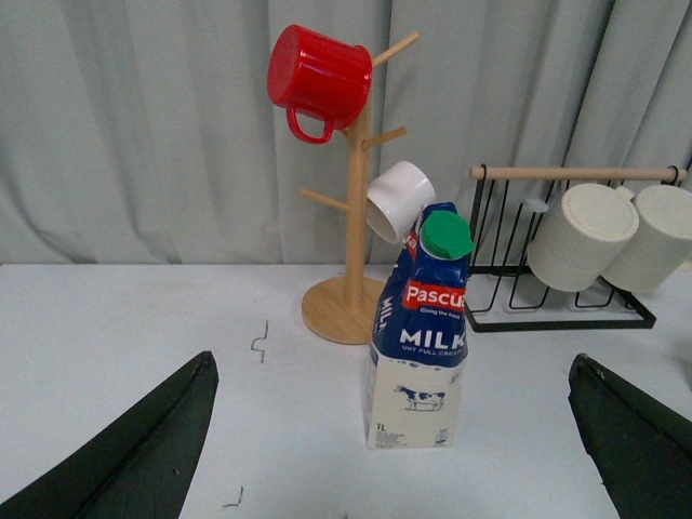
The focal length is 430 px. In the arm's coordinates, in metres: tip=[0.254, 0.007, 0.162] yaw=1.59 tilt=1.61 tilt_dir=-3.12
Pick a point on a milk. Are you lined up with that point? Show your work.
Milk: at (422, 324)
Going straight down, the gripper lands: below the image
Error right in the image ≈ 0.046 m
Error up in the image ≈ 0.154 m
Image right, in the arm's axes = (cos(yaw), sin(yaw)) = (cos(1.59), sin(1.59)) = (-0.019, 1.000)
Image up, in the arm's axes = (-sin(yaw), cos(yaw)) = (-1.000, -0.019)
Move = error right × image right + error up × image up = 0.046 × (-0.019, 1.000) + 0.154 × (-1.000, -0.019) = (-0.155, 0.043) m
Target = tip + move = (0.254, 0.007) + (-0.155, 0.043) = (0.099, 0.050) m
Distance to move = √((-0.155)² + 0.043²) = 0.161 m
Lined up (within 0.02 m)? 0.161 ≥ 0.02, so no
